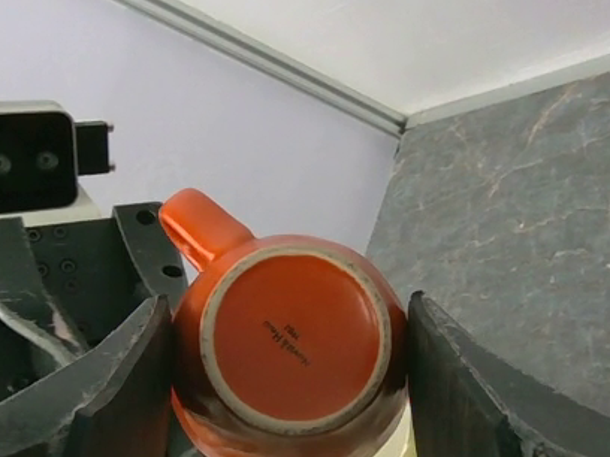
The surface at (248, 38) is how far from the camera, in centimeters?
89.5 cm
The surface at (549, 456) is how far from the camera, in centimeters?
6.4 cm
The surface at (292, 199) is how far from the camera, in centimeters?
94.3 cm
